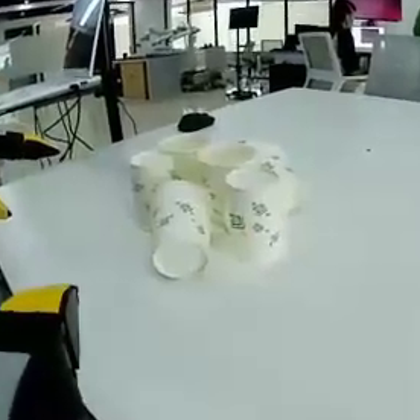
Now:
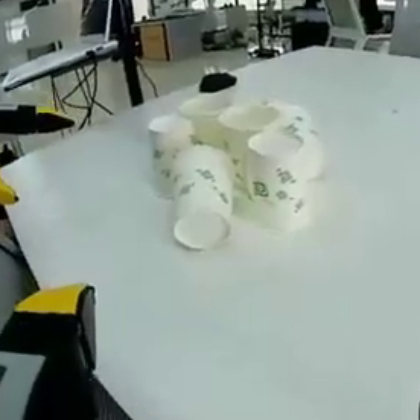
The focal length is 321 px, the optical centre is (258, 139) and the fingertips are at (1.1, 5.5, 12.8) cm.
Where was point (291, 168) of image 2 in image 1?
[267, 202]
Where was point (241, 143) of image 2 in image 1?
[218, 179]
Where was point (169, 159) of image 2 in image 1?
[149, 192]
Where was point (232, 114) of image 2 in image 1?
[209, 152]
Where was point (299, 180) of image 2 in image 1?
[274, 213]
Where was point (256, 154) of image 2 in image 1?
[233, 189]
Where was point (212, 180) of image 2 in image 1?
[190, 213]
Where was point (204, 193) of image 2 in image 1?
[183, 225]
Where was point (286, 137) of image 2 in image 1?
[263, 173]
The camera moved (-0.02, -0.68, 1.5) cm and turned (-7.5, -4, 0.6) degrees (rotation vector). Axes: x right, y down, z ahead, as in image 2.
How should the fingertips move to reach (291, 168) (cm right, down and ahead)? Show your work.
In image 1: (267, 202)
Lens distortion: too large to triangulate
Depth ≈ 28.7 cm
Right of the camera = (x - centre x) * depth / focal length = (291 - 258) * 28.7 / 321 = 3.0 cm
Down from the camera = (y - centre y) * depth / focal length = (168 - 139) * 28.7 / 321 = 2.6 cm
Offset = (right, down, depth) - fingertips = (3.0, 2.6, 28.7) - (1.1, 5.5, 12.8) = (1.9, -2.9, 15.9) cm
Between the fingers? no
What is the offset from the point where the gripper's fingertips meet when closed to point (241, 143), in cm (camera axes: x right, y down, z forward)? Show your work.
In image 1: (218, 179)
Lens distortion: small
Without the rotation = (218, 179) rotated by (7.5, 4, -0.6) degrees = (241, 137)
Parallax in y = 137 - 143 = -6 px, too small to triangulate
Depth ≈ 34.9 cm
Right of the camera = (x - centre x) * depth / focal length = (241 - 258) * 34.9 / 321 = -1.8 cm
Down from the camera = (y - centre y) * depth / focal length = (143 - 139) * 34.9 / 321 = 0.4 cm
Offset = (right, down, depth) - fingertips = (-1.8, 0.4, 34.9) - (1.1, 5.5, 12.8) = (-2.9, -5.1, 22.1) cm
Between the fingers? no
